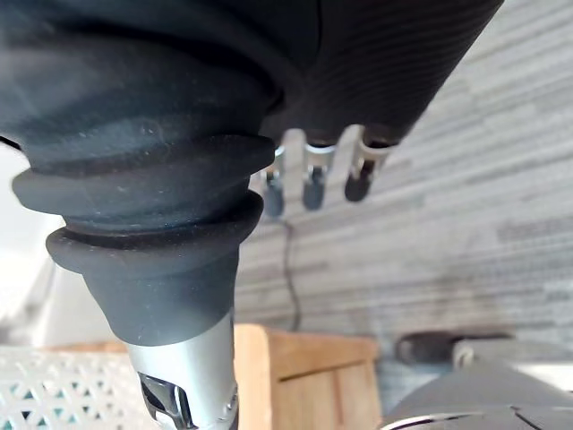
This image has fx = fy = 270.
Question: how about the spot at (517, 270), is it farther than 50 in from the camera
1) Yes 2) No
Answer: 2)

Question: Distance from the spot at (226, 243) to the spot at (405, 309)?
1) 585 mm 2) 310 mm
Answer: 1)

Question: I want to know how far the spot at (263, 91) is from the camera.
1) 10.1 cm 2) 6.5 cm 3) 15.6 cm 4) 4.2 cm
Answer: 2)

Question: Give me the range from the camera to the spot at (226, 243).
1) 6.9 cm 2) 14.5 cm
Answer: 1)

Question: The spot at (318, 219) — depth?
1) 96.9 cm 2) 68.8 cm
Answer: 2)

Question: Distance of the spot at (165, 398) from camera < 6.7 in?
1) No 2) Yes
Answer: 2)

